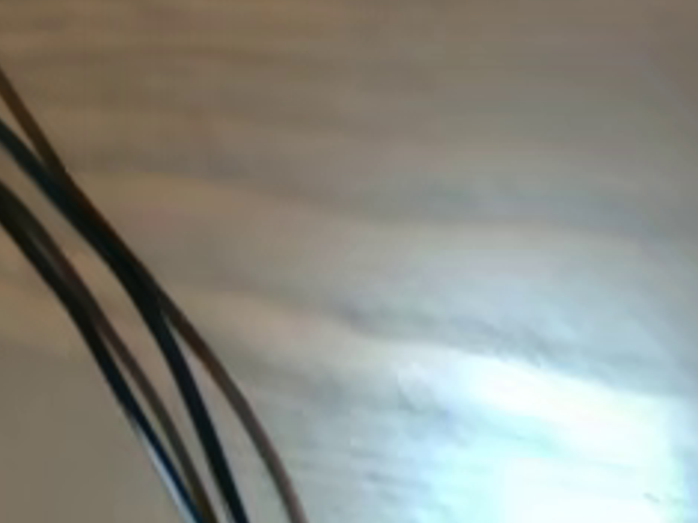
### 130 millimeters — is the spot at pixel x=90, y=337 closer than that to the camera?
No.

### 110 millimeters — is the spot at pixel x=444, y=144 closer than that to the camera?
No.

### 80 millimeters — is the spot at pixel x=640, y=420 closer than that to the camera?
No.

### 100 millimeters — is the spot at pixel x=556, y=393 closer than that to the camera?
No.

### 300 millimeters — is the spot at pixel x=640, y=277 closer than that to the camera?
Yes.

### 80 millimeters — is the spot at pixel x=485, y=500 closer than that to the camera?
No.

